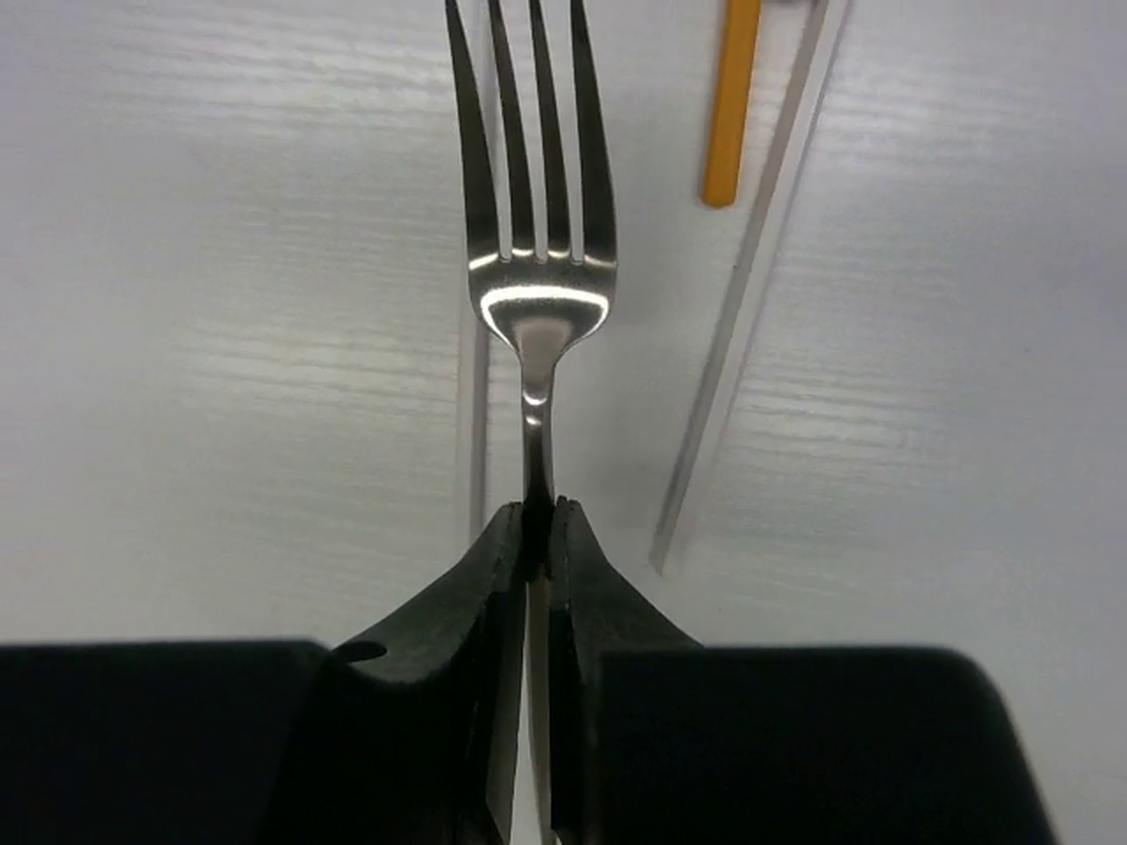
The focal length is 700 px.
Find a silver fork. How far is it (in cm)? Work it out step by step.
Location: (541, 303)
Edges: (469, 272), (615, 261)
Size in pixels = sqrt((615 - 469)^2 + (272 - 261)^2) = 146 px
True size: about 2.8 cm
Depth = focal length * true size / size in pixels = 700 * 2.8 / 146 = 13.4 cm
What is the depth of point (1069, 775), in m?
0.199
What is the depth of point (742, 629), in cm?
19.3
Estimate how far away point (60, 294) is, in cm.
17.8
